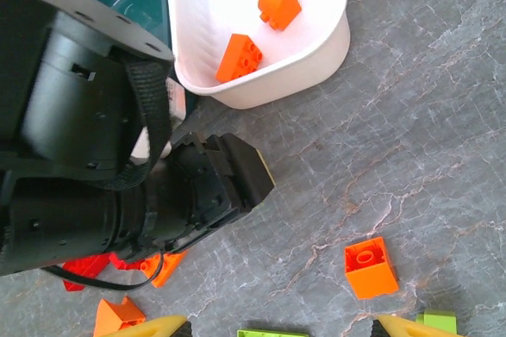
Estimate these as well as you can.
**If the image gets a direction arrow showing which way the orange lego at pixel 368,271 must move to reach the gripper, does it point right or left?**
left

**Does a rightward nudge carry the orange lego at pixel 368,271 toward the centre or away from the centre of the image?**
away from the centre

